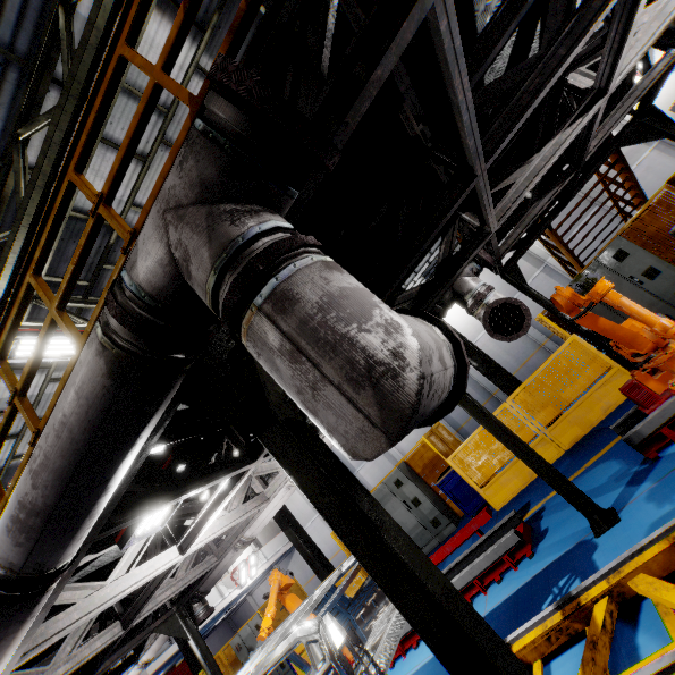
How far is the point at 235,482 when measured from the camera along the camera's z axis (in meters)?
4.62

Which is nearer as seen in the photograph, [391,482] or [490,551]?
[490,551]

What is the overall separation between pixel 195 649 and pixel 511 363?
69.9 feet

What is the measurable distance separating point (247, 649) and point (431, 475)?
31.9ft

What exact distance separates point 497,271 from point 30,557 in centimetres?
887

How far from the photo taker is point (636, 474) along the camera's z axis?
4.82 m

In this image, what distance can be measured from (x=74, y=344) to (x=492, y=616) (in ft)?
19.6

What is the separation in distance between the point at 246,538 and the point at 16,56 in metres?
8.55

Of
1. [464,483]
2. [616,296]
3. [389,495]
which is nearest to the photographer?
[616,296]

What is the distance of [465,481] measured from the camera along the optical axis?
9207 millimetres

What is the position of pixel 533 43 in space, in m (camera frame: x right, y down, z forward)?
(2.18, -3.26, 4.11)

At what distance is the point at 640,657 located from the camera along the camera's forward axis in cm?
279

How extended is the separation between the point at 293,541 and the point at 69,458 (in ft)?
38.5

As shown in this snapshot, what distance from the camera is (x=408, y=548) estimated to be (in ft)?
5.45

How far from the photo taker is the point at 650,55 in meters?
20.1

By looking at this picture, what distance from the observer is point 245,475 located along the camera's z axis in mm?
4503

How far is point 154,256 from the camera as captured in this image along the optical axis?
1485 mm

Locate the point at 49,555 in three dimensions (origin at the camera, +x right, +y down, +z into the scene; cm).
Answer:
(-172, 130, 211)

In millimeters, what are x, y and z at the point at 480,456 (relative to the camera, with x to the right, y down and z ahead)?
(3311, 2766, 8481)

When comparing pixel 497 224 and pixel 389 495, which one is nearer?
pixel 497 224

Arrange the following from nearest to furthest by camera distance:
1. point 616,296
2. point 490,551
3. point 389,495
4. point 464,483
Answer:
1. point 616,296
2. point 490,551
3. point 464,483
4. point 389,495

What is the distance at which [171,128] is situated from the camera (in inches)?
268

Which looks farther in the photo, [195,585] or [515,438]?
[195,585]
